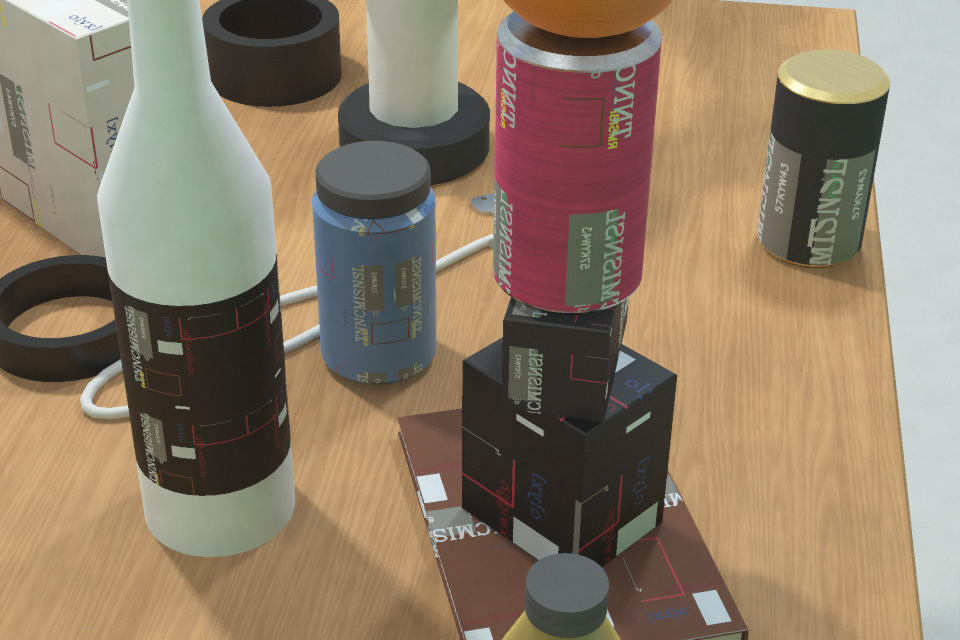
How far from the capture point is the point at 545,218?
653mm

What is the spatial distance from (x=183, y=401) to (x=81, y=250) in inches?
12.02

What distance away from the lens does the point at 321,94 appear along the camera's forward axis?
3.861ft

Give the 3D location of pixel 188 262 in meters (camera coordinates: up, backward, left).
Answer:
(0.025, -0.681, 0.125)

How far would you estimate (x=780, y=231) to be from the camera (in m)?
0.987

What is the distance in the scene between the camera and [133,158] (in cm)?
67.1

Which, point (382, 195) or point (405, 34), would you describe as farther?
point (405, 34)

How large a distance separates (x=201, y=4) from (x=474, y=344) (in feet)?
1.708

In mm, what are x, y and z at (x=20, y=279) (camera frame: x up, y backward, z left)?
(24, -937, 270)

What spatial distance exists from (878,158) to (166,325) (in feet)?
6.742

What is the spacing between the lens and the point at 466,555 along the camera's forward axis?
767 millimetres

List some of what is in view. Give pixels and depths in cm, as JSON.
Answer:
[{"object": "box", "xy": [568, 461], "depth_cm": 71.4}]

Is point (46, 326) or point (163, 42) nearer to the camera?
point (163, 42)

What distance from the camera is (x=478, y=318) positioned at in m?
0.948

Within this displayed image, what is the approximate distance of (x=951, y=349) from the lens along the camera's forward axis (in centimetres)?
215.6

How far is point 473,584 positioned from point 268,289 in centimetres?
17.0

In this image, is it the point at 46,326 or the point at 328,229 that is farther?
the point at 46,326

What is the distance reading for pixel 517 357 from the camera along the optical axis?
27.23 inches
